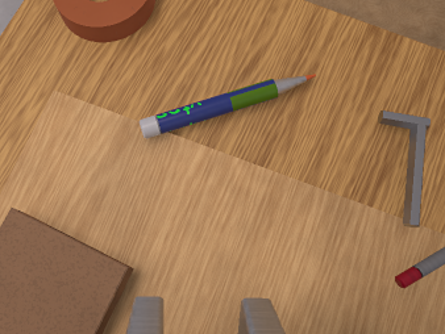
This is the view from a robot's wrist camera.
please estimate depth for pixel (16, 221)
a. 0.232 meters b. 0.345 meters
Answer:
a
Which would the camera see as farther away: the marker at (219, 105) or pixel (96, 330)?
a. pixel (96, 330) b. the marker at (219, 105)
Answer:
b
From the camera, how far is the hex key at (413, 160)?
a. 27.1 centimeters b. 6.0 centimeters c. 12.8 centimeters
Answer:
a
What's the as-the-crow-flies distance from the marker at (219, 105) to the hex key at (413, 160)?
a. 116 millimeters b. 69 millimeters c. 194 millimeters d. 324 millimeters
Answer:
a
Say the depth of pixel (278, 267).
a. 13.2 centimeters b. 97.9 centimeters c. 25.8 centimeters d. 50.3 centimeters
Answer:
c
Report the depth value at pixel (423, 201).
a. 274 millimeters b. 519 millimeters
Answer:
a
